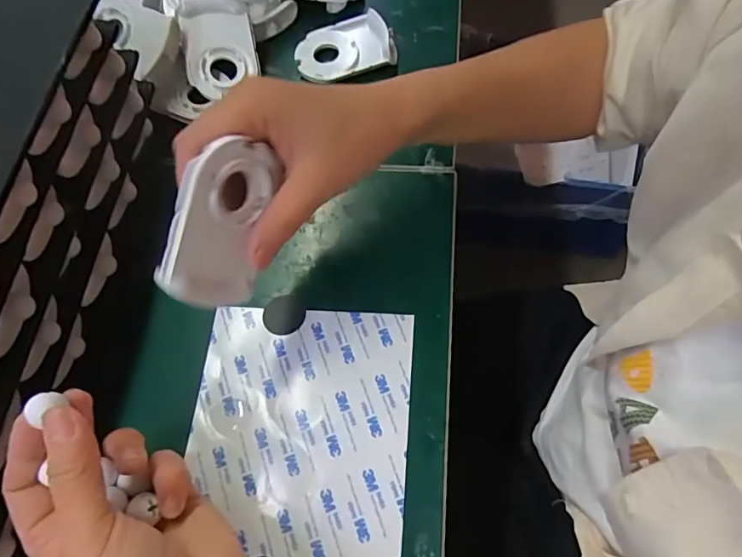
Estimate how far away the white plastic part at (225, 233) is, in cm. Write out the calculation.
Opposite edges: (243, 137), (195, 307)
Real span ≈ 8.8 cm
Apparent span = √((243 − 195)² + (307 − 137)²) = 177 px
Focal length ≈ 490 px
Depth = focal length × real span / apparent span = 490 × 8.8 / 177 = 24.4 cm
